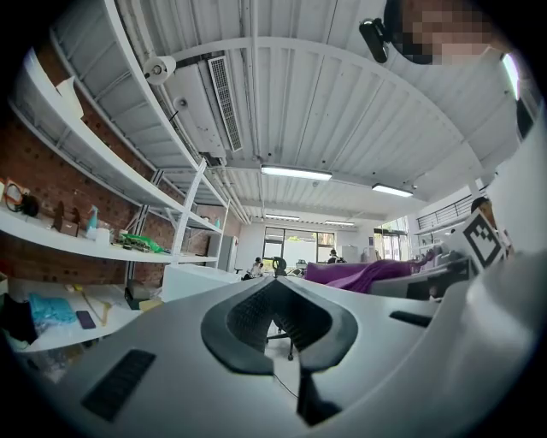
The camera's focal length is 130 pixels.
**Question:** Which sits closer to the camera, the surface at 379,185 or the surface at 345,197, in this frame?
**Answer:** The surface at 379,185.

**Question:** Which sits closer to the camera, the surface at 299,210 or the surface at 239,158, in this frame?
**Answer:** The surface at 239,158.

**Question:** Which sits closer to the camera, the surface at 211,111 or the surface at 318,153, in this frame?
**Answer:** The surface at 211,111.

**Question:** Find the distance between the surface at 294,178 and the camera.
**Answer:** 2.90 m.

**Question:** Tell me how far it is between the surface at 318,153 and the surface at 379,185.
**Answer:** 1.36 m.

